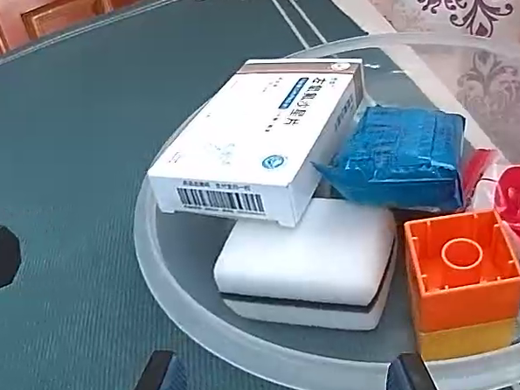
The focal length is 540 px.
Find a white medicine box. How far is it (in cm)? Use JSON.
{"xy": [256, 146], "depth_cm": 20.8}
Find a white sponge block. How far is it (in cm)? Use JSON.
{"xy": [304, 264], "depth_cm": 18.6}
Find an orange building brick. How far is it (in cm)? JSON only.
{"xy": [461, 264], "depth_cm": 16.2}
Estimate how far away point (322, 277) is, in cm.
18.2
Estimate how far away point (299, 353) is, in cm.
14.8
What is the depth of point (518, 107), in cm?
27.1
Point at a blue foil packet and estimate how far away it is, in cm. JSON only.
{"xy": [391, 150], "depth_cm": 19.3}
